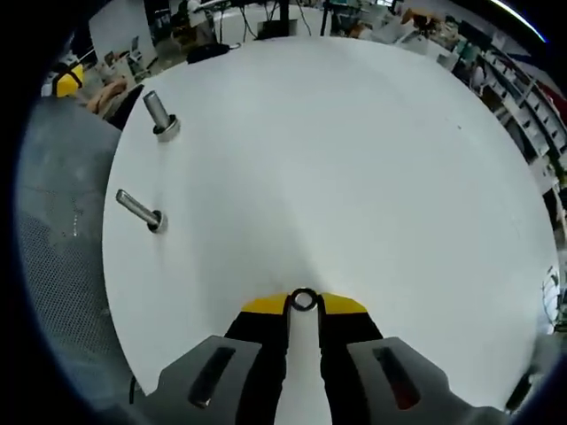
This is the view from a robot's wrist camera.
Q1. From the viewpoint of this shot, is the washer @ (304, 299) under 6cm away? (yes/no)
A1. no

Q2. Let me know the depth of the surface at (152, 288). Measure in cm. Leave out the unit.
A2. 12.0

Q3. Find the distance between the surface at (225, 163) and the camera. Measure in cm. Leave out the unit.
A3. 17.2

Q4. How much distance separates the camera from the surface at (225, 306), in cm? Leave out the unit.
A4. 12.1

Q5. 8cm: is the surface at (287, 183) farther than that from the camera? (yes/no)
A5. yes

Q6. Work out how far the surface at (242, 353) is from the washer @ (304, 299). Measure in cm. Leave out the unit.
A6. 7.9

